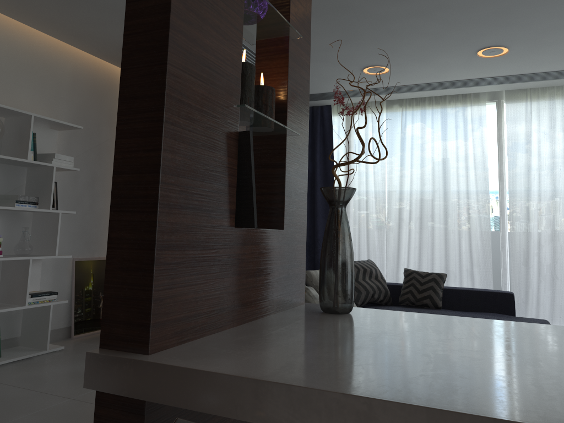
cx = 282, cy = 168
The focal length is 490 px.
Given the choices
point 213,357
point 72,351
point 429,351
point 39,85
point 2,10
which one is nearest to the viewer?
point 213,357

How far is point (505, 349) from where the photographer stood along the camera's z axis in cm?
94

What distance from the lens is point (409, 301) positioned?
455cm

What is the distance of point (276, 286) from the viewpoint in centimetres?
129

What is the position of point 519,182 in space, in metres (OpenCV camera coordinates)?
(2.48, 0.15, 5.08)

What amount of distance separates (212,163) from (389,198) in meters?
4.81

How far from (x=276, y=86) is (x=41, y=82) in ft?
11.2

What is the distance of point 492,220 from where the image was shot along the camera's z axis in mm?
5247

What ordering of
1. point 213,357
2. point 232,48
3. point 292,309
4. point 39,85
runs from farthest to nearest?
point 39,85
point 292,309
point 232,48
point 213,357

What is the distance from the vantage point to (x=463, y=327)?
3.80 feet

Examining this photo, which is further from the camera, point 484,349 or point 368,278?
point 368,278

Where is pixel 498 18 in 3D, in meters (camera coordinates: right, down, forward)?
(1.56, -1.08, 3.50)

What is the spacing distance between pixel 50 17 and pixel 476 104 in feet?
14.0

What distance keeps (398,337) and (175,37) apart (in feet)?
2.47

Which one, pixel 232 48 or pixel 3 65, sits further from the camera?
pixel 3 65

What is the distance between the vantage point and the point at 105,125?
479cm

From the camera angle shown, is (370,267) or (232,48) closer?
(232,48)

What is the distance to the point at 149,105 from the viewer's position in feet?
2.90

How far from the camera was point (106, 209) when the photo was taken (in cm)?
476

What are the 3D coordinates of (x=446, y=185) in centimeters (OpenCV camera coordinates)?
(181, 20, 535)

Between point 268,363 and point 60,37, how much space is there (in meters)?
4.05

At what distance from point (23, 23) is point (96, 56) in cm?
68

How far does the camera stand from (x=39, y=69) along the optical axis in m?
4.11
